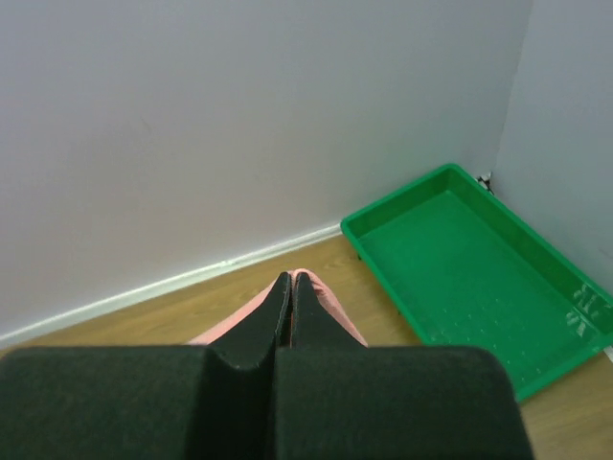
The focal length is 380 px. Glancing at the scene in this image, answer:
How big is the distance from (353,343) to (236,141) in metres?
0.512

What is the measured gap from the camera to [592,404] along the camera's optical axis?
48.1 cm

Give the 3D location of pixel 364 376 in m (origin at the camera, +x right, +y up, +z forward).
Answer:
(0.005, -0.012, 0.032)

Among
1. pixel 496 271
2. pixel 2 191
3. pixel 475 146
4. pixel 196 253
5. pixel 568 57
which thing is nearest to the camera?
pixel 568 57

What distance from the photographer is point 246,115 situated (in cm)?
52.6

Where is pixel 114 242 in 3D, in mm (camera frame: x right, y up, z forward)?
(-341, -19, 654)

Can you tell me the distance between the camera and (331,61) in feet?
1.619

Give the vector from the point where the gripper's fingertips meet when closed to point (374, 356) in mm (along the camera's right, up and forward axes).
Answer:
(12, 9, -116)

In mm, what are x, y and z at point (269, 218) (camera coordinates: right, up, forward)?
(-73, 24, 700)

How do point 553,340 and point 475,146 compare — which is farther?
point 475,146

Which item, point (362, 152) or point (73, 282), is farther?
point (73, 282)

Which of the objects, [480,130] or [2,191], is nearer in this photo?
[2,191]

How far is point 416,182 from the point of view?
0.687 m

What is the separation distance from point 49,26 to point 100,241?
354 mm

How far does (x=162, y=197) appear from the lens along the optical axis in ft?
1.981

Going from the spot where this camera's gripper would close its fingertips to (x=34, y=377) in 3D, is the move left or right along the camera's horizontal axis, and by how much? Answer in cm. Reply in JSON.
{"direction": "left", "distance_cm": 1.8}

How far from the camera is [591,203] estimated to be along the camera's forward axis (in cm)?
50.8

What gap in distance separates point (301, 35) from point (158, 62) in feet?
0.575

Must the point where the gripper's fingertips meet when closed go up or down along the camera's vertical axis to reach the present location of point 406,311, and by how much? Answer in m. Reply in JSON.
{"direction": "down", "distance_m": 0.097}

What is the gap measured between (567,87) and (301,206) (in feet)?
1.422

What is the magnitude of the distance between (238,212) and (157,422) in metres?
0.650

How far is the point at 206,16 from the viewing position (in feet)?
1.378

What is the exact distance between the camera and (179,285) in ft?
2.465

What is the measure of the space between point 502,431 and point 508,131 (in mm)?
721

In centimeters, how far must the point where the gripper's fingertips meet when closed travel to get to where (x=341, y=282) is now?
53.1

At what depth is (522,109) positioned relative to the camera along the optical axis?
584 mm

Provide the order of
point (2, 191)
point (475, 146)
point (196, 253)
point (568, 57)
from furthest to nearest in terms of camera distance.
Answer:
point (196, 253), point (475, 146), point (2, 191), point (568, 57)
